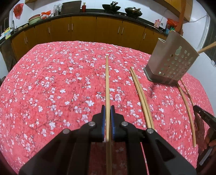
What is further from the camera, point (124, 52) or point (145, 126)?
point (124, 52)

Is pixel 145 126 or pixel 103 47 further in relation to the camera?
pixel 103 47

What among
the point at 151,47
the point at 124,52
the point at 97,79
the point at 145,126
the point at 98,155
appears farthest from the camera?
the point at 151,47

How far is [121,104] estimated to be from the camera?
0.142m

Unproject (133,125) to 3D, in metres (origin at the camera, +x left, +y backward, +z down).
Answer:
(-0.026, -0.075, 0.038)

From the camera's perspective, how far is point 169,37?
0.111 m

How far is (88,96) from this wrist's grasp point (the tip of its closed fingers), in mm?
40

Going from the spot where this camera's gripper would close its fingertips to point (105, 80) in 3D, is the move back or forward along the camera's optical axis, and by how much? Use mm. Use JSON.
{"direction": "forward", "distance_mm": 33}

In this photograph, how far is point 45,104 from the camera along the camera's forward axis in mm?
113

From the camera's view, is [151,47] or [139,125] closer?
[139,125]

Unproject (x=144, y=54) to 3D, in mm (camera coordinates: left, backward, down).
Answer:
(-154, -303, -139)

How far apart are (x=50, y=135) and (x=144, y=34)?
150.8cm

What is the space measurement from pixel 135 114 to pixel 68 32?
1.410 metres

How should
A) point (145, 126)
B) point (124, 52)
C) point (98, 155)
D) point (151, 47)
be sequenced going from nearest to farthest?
1. point (98, 155)
2. point (145, 126)
3. point (124, 52)
4. point (151, 47)

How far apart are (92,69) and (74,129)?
0.447 ft

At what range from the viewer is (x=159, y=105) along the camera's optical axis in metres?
0.154

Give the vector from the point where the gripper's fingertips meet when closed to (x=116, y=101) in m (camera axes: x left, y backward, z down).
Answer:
(-0.016, -0.014, -0.010)

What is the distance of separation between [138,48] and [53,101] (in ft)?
4.890

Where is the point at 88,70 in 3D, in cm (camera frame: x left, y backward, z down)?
(4.3, -18.4, -3.9)

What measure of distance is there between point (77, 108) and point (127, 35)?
1.340m

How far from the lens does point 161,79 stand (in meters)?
0.195

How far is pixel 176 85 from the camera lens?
0.217 m

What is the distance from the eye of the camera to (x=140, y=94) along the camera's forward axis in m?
0.159

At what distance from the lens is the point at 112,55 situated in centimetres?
24.4

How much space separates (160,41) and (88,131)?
0.218 meters

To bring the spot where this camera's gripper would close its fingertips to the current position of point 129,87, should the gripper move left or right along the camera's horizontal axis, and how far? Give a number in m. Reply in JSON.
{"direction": "right", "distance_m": 0.046}

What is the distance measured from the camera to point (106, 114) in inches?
4.31
